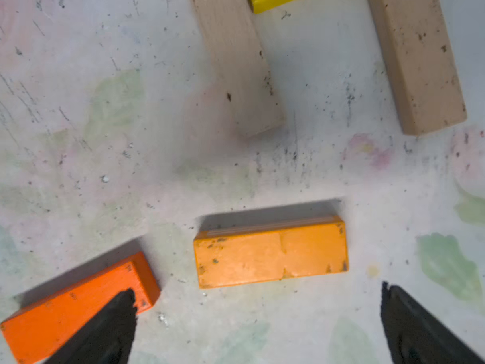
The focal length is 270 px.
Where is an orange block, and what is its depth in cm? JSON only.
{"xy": [40, 327], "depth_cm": 15.8}
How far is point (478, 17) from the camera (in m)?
0.156
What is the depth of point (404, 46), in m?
0.146
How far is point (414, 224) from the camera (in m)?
0.164
